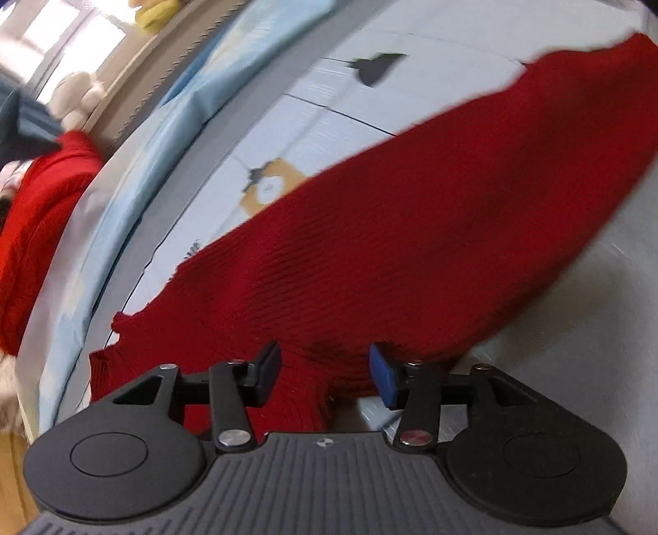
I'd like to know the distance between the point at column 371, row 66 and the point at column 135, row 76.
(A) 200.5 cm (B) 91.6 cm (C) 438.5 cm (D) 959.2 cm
B

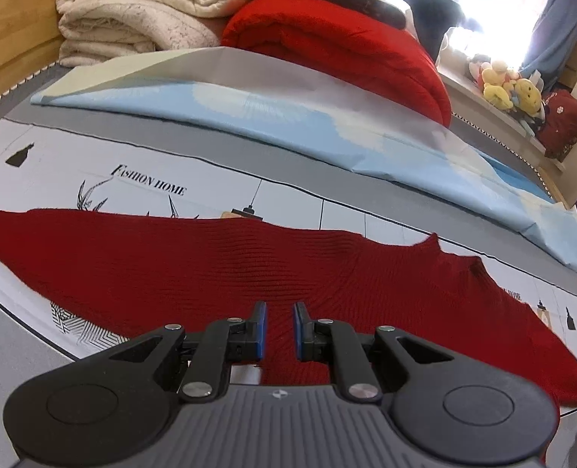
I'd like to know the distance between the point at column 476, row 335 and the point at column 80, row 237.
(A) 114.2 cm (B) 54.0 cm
B

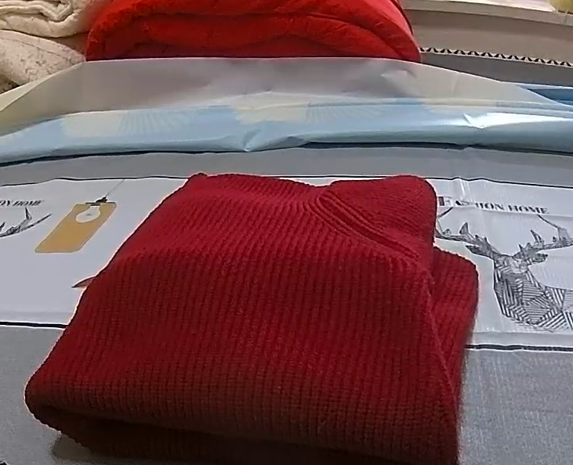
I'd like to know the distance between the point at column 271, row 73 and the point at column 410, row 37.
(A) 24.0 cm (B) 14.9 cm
A

